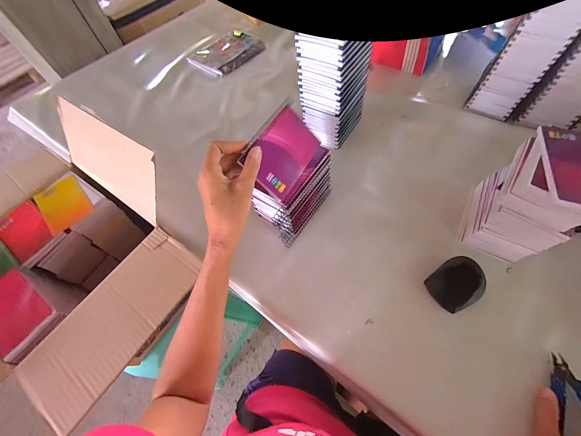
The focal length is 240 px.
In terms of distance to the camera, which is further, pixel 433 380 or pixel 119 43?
pixel 119 43

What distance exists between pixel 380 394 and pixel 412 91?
667 millimetres

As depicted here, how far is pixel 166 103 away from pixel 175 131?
0.395 ft

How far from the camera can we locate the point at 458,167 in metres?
0.530

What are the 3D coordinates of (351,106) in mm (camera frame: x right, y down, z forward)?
(129, -235, 514)

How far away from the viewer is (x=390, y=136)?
56.9cm

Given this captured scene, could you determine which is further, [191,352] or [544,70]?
[544,70]

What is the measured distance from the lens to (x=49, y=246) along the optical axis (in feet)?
1.428

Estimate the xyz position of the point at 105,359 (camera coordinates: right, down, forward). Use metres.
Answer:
(-0.255, 0.195, 0.337)

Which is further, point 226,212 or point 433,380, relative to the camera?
point 433,380

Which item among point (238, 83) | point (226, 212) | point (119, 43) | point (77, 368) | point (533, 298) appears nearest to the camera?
point (226, 212)

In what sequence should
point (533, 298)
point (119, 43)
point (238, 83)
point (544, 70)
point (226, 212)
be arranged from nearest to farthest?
point (226, 212) → point (533, 298) → point (544, 70) → point (238, 83) → point (119, 43)

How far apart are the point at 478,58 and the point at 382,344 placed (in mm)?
758

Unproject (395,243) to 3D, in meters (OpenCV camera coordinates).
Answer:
(0.187, 0.046, 0.434)

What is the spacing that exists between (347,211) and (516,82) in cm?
44.7

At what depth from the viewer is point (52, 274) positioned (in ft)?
1.498

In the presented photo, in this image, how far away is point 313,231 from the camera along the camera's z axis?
1.507ft

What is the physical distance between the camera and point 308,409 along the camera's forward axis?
0.419 metres

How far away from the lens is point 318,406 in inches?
17.46

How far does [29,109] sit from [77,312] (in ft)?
2.075

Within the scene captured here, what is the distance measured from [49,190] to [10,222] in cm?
8.3

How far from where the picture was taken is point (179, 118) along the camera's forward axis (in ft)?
2.035

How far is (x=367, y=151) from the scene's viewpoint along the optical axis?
1.796ft
